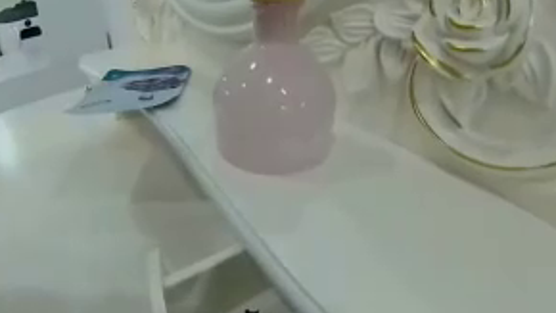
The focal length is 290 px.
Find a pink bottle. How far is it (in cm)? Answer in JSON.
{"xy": [273, 104], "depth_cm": 15.2}
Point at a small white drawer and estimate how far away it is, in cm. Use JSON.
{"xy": [209, 292], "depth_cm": 18.6}
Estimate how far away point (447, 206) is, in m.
0.147
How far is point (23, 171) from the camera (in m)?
0.343
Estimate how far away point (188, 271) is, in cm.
13.7
